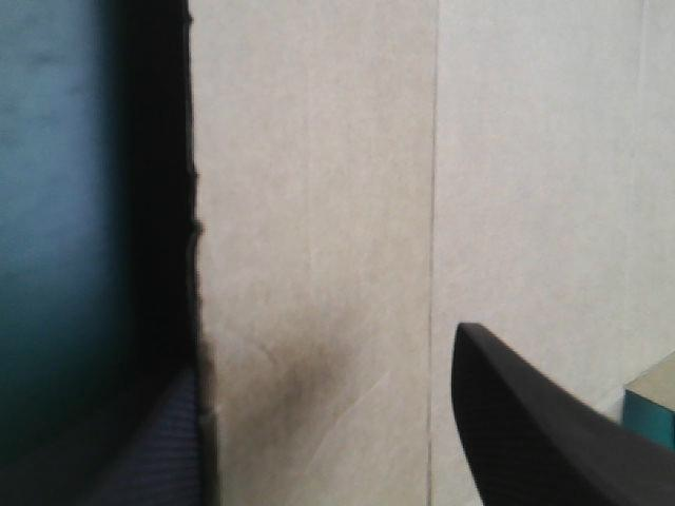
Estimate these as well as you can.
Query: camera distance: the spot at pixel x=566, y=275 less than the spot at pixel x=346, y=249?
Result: No
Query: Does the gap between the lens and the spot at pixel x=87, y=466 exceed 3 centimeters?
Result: Yes
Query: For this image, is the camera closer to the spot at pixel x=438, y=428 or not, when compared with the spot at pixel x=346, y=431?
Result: No
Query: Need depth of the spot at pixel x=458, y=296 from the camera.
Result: The spot at pixel x=458, y=296 sits about 19.2 centimeters away.
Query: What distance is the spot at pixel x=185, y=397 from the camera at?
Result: 9.4 centimeters or so.
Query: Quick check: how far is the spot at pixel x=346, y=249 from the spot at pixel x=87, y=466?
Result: The distance is about 8.8 centimeters.
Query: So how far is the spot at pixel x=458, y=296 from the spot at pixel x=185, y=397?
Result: It's about 12.2 centimeters.
